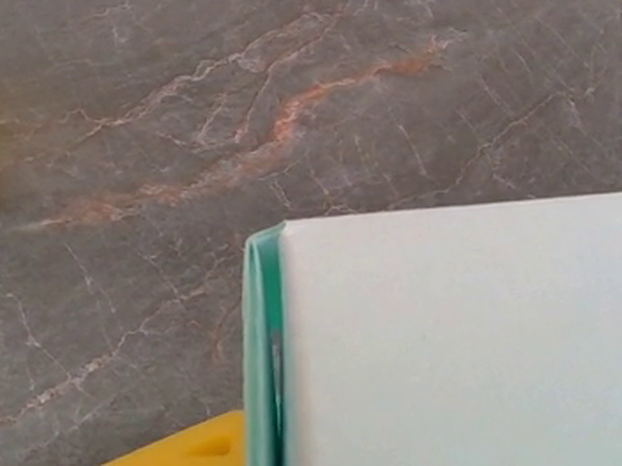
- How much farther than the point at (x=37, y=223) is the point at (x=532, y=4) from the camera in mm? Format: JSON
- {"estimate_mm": 86}
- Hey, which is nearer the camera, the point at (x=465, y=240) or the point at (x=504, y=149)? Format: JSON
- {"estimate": "point at (x=465, y=240)"}
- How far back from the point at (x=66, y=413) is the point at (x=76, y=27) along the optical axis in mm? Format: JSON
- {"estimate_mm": 35}
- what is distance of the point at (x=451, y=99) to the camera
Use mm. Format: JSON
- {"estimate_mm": 280}
